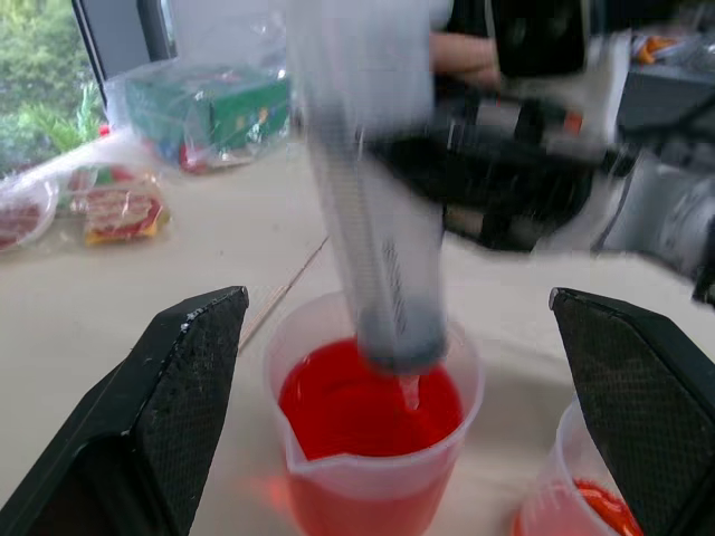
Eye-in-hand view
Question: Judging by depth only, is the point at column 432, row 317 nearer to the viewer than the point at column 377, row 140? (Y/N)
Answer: N.

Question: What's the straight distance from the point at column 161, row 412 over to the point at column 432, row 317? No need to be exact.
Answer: 12 centimeters.

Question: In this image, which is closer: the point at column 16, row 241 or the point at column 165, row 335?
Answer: The point at column 165, row 335.

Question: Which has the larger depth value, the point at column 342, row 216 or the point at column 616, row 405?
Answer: The point at column 342, row 216.

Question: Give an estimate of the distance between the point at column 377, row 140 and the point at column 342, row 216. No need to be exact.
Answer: 3 centimeters.

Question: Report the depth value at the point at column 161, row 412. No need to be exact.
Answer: 6 centimeters.

